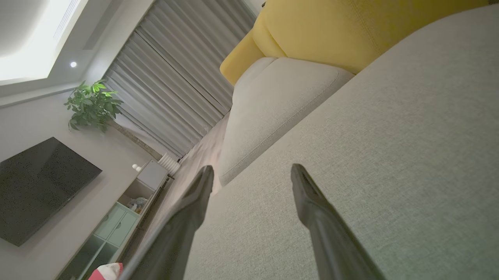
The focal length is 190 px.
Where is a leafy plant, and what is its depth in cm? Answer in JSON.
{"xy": [91, 105], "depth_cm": 269.7}
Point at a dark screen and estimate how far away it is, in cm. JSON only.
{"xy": [39, 190], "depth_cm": 185.5}
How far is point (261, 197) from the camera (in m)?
0.31
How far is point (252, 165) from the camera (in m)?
0.45
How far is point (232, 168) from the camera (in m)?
0.65
